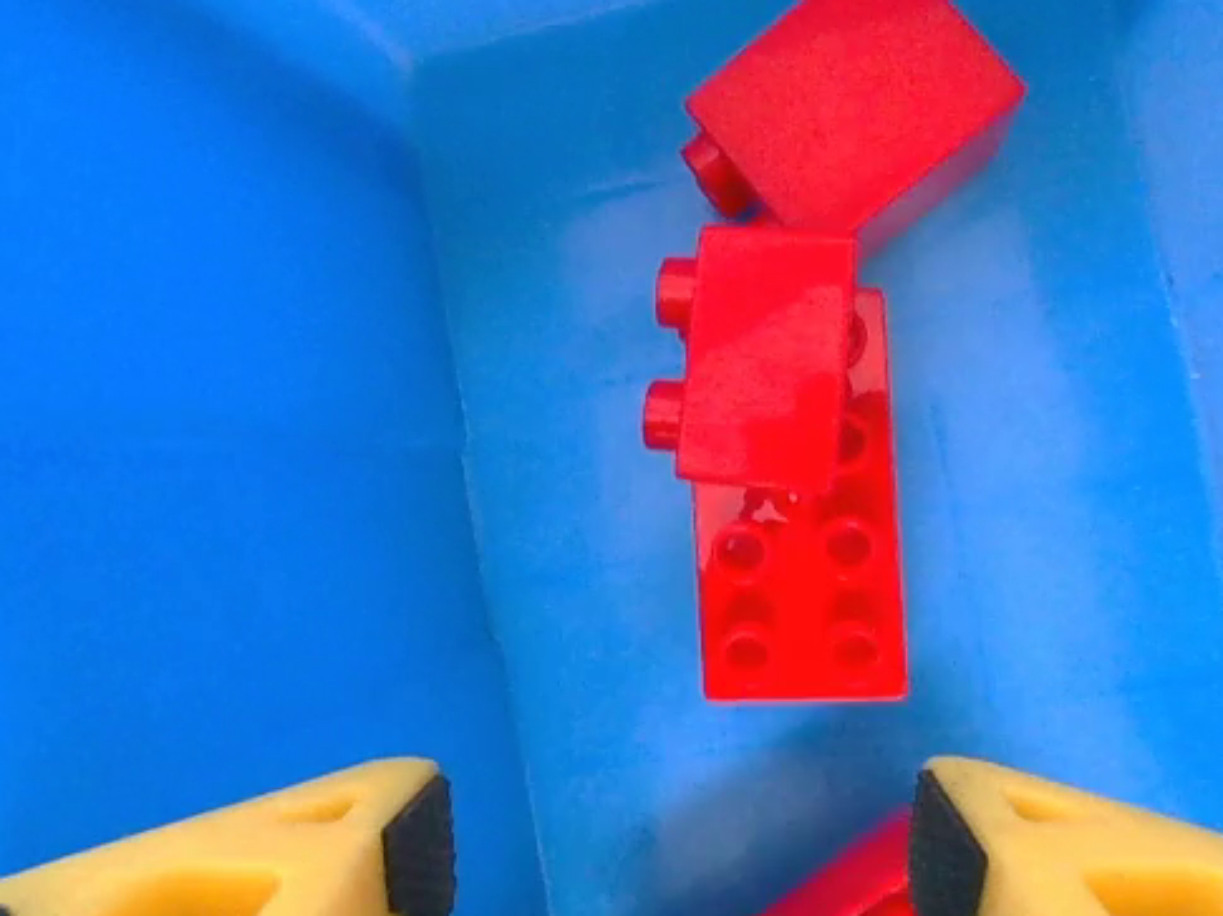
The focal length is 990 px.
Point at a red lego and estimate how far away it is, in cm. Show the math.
Pixel: (871, 99)
Edges: (733, 216), (965, 21)
Size in pixels = sqrt((965 - 733)**2 + (216 - 21)**2) = 303 px
Actual size ~ 4.6 cm
Depth = focal length * actual size / size in pixels = 990 * 4.6 / 303 = 15.0 cm
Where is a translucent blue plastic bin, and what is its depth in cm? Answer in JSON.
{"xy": [276, 198], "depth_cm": 13.4}
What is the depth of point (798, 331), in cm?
12.2
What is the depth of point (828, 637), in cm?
14.8
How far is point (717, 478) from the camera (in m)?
0.12
